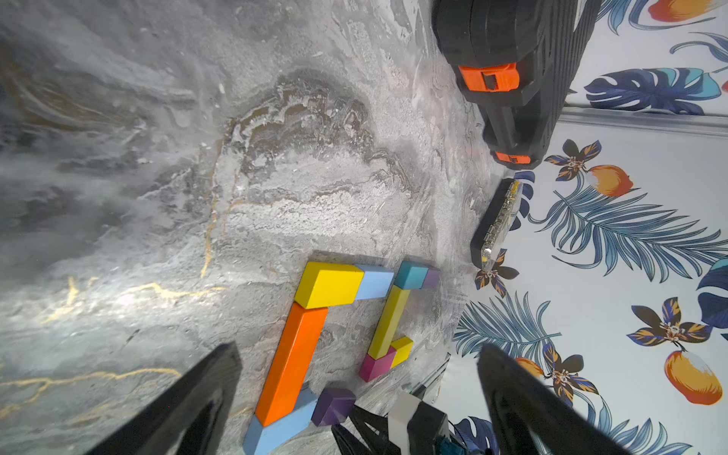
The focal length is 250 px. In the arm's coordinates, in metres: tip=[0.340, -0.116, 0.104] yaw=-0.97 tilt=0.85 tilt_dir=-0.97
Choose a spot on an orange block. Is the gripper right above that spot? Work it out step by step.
Orange block: pixel (304, 324)
Spot straight below the gripper: (240, 257)
Error right in the picture ~ 0.028 m
Error up in the picture ~ -0.067 m
Picture right, in the arm's axes = (cos(yaw), sin(yaw)) = (cos(-0.97), sin(-0.97)) = (0.565, -0.825)
Picture up, in the arm's axes = (-sin(yaw), cos(yaw)) = (0.825, 0.565)
Move = error right * picture right + error up * picture up = 0.028 * (0.565, -0.825) + (-0.067) * (0.825, 0.565) = (-0.039, -0.061) m
Target = tip + move = (0.340, -0.116) + (-0.039, -0.061) = (0.301, -0.177) m
Length of the move = sqrt((-0.039)**2 + (-0.061)**2) = 0.072 m
Lined up (within 0.02 m)? 0.072 >= 0.02, so no
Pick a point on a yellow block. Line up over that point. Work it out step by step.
Yellow block: pixel (330, 281)
Spot straight below the gripper: (240, 257)
Error right in the picture ~ 0.054 m
Error up in the picture ~ -0.043 m
Picture right, in the arm's axes = (cos(yaw), sin(yaw)) = (cos(-0.97), sin(-0.97)) = (0.565, -0.825)
Picture up, in the arm's axes = (-sin(yaw), cos(yaw)) = (0.825, 0.565)
Move = error right * picture right + error up * picture up = 0.054 * (0.565, -0.825) + (-0.043) * (0.825, 0.565) = (-0.005, -0.069) m
Target = tip + move = (0.340, -0.116) + (-0.005, -0.069) = (0.335, -0.185) m
Length of the move = sqrt((-0.005)**2 + (-0.069)**2) = 0.069 m
Already lined up (within 0.02 m)? 0.069 >= 0.02, so no
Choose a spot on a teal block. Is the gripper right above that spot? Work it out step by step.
Teal block: pixel (413, 272)
Spot straight below the gripper: (240, 257)
Error right in the picture ~ 0.192 m
Error up in the picture ~ -0.117 m
Picture right, in the arm's axes = (cos(yaw), sin(yaw)) = (cos(-0.97), sin(-0.97)) = (0.565, -0.825)
Picture up, in the arm's axes = (-sin(yaw), cos(yaw)) = (0.825, 0.565)
Move = error right * picture right + error up * picture up = 0.192 * (0.565, -0.825) + (-0.117) * (0.825, 0.565) = (0.012, -0.225) m
Target = tip + move = (0.340, -0.116) + (0.012, -0.225) = (0.352, -0.341) m
Length of the move = sqrt(0.012**2 + (-0.225)**2) = 0.225 m
Lined up (within 0.02 m)? 0.225 >= 0.02, so no
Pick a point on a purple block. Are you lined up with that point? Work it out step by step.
Purple block: pixel (334, 405)
Spot straight below the gripper: (240, 257)
Error right in the picture ~ 0.053 m
Error up in the picture ~ -0.199 m
Picture right, in the arm's axes = (cos(yaw), sin(yaw)) = (cos(-0.97), sin(-0.97)) = (0.565, -0.825)
Picture up, in the arm's axes = (-sin(yaw), cos(yaw)) = (0.825, 0.565)
Move = error right * picture right + error up * picture up = 0.053 * (0.565, -0.825) + (-0.199) * (0.825, 0.565) = (-0.134, -0.156) m
Target = tip + move = (0.340, -0.116) + (-0.134, -0.156) = (0.206, -0.272) m
Length of the move = sqrt((-0.134)**2 + (-0.156)**2) = 0.206 m
Lined up (within 0.02 m)? 0.206 >= 0.02, so no
